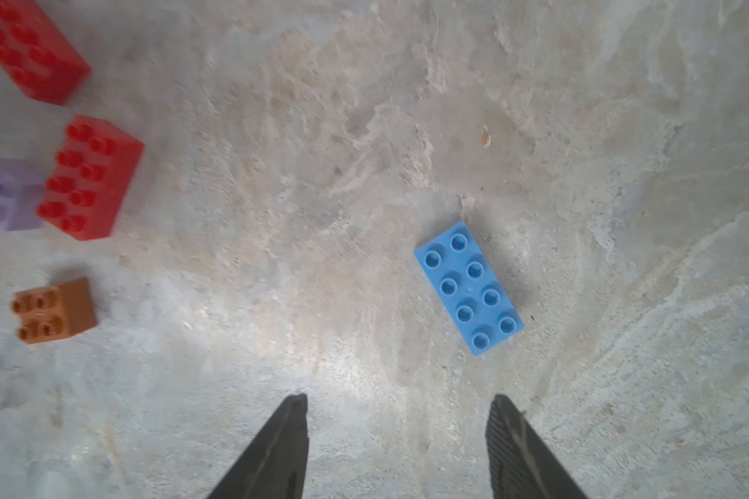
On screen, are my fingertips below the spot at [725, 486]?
no
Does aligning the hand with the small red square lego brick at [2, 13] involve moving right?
no
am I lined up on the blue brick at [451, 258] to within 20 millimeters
no
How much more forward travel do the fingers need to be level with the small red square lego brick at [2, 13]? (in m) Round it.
0.16 meters
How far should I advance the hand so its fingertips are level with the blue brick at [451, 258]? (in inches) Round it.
4 inches
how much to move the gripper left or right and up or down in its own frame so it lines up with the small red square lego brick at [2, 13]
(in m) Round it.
left: 0.23 meters, then up: 0.10 meters
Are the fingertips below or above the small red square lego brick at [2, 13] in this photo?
below
